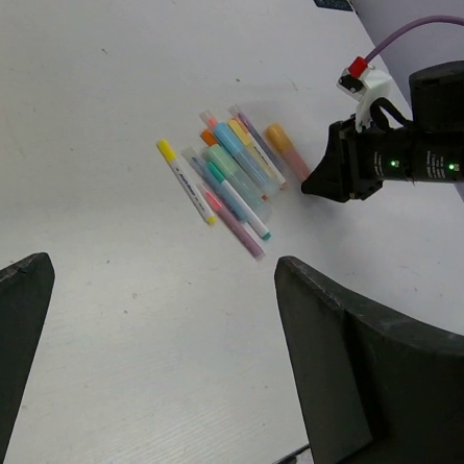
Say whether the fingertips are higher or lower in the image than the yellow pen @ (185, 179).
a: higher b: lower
b
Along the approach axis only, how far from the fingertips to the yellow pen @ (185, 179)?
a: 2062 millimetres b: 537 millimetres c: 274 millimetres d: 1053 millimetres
c
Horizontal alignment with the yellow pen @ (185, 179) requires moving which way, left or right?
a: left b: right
b
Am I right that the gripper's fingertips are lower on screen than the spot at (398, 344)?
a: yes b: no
b
